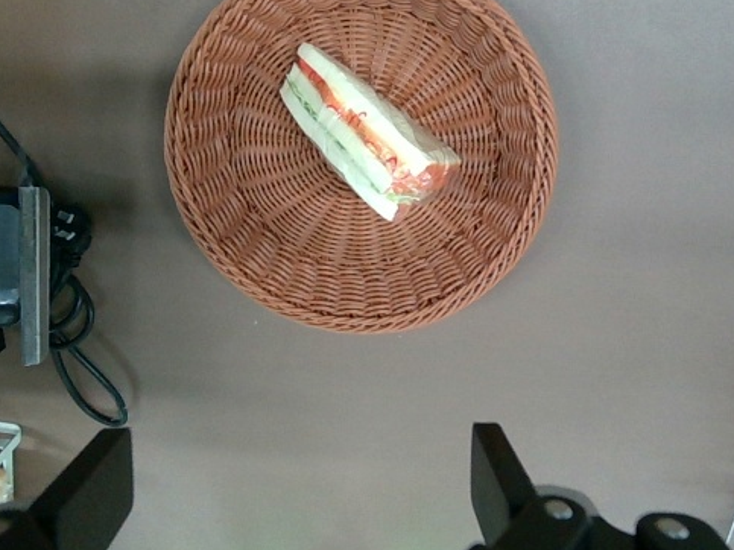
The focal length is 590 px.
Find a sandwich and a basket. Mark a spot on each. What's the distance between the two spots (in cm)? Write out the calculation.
Sandwich: at (363, 129), depth ≈ 38.8 cm
Basket: at (248, 237), depth ≈ 49.5 cm
Difference across the image ≈ 12.8 cm
Depth difference = 49.5 − 38.8 = 10.7 cm
Distance = √(difference across the image² + depth difference²) = √(12.8² + 10.7²) = 16.7 cm
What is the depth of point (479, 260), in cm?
47.6
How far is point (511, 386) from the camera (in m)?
0.563
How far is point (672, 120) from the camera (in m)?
0.479
